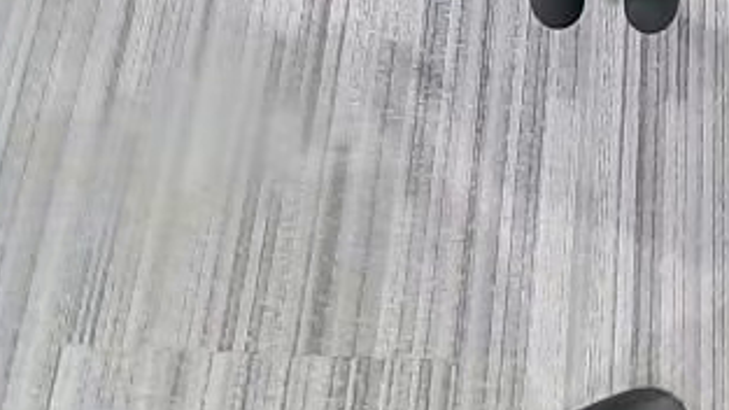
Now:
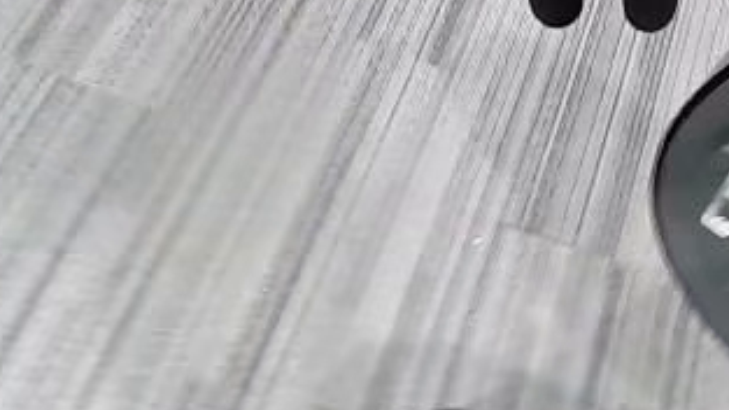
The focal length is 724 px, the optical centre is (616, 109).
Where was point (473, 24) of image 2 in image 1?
out of view
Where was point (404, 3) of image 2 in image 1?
out of view
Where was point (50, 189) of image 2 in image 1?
out of view
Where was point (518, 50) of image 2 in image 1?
out of view
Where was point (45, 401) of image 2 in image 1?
[184, 56]
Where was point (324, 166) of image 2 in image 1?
out of view
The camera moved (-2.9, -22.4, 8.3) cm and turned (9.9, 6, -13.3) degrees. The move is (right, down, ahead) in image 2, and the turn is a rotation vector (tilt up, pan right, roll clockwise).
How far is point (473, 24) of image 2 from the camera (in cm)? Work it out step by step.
In image 1: out of view, so can't triangulate
Estimated depth ≈ 65.2 cm
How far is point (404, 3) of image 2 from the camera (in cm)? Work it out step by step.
In image 1: out of view, so can't triangulate
Estimated depth ≈ 64.1 cm
